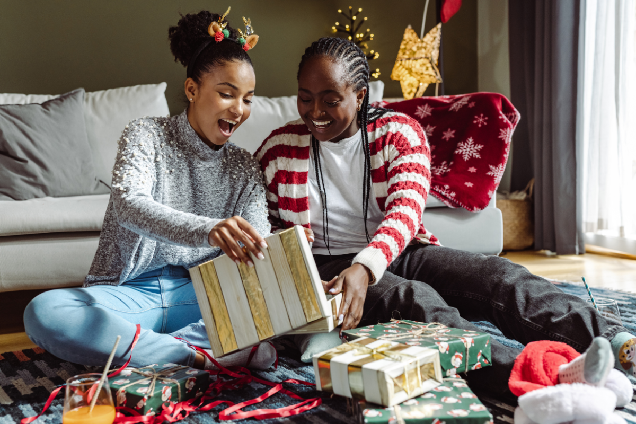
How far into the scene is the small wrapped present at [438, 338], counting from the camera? I'd say 68.6 in.
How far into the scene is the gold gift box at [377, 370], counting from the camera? I'd say 61.2 in.
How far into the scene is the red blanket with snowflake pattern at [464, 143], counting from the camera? I'd say 118.4 in.
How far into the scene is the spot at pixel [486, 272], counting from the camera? I'd say 80.4 in.
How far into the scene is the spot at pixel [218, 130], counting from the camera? I'd say 83.1 in.
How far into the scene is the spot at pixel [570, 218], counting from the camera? I'd say 150.8 in.
